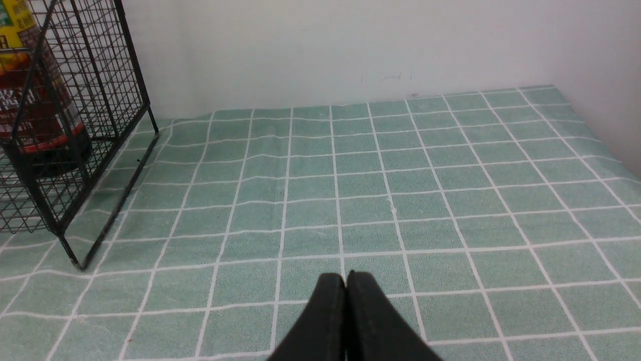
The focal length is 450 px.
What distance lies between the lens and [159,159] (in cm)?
48.0

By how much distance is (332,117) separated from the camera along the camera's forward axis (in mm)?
542

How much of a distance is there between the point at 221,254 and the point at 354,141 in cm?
20.8

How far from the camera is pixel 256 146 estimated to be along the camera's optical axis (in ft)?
1.611

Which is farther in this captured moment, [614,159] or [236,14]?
[236,14]

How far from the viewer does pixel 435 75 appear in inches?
22.13

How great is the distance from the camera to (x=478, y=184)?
418 mm

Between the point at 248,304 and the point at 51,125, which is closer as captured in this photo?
the point at 248,304

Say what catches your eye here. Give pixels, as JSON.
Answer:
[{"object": "rack", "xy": [80, 130]}]

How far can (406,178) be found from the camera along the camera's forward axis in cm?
43.0

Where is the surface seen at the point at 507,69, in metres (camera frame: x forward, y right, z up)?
(0.566, 0.232, 0.143)

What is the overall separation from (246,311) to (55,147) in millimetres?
220

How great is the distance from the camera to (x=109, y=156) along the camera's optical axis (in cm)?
40.6

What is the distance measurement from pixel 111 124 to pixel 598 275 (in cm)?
46.9

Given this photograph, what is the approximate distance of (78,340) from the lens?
29.2 centimetres

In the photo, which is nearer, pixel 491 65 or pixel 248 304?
pixel 248 304

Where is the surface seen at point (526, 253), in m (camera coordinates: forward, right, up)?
(0.342, 0.154, -0.052)

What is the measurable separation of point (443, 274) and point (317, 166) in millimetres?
177
